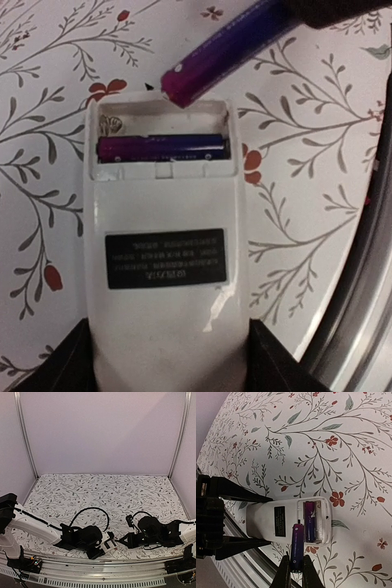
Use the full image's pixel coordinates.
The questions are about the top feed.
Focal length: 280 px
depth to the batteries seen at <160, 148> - 9.3 cm
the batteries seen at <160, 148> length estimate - 4.6 cm
